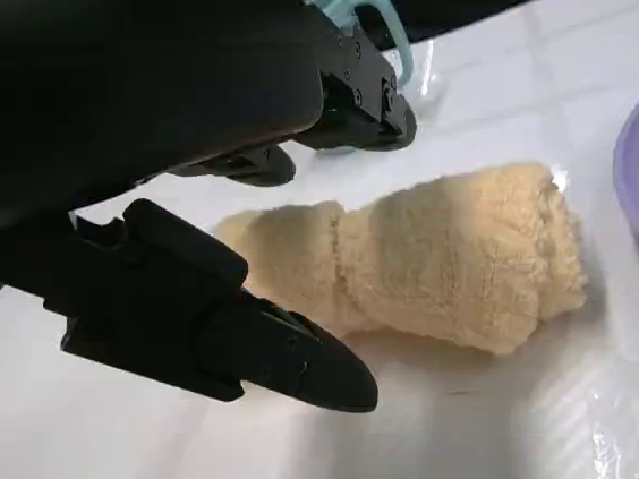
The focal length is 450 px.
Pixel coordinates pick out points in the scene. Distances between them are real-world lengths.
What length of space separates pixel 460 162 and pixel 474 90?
93 millimetres

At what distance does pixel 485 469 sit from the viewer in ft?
0.469

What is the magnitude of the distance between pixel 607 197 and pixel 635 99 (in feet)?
0.256

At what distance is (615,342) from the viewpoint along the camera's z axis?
0.490ft

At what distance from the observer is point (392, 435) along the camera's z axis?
6.62 inches

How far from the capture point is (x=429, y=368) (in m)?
0.180

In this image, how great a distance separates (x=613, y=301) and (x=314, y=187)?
0.227m

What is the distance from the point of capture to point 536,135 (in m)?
0.254

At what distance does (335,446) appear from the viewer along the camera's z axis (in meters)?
0.177

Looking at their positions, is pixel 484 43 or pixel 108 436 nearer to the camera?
pixel 108 436

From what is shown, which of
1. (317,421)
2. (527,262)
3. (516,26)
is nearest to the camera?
(527,262)

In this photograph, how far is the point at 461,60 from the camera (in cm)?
37.9

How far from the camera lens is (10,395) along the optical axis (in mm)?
358

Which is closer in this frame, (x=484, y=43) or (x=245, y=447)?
(x=245, y=447)

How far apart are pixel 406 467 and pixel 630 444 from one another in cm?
7.0

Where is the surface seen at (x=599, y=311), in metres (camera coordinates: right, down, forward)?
(0.103, 0.027, 0.160)

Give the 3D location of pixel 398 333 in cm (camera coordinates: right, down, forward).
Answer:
(3.6, 4.3, 20.2)
